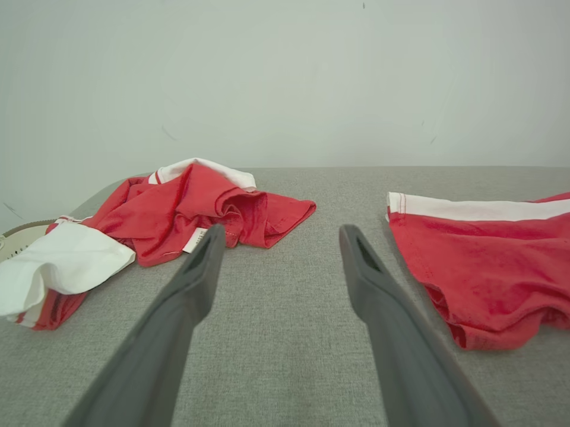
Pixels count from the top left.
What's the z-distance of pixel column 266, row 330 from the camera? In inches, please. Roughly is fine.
8 in
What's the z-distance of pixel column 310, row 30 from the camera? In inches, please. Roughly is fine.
20 in
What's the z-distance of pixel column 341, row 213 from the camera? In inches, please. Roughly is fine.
12 in
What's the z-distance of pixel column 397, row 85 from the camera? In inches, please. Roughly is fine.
21 in
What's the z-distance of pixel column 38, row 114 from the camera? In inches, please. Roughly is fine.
22 in
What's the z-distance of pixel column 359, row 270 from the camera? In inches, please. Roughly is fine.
3 in
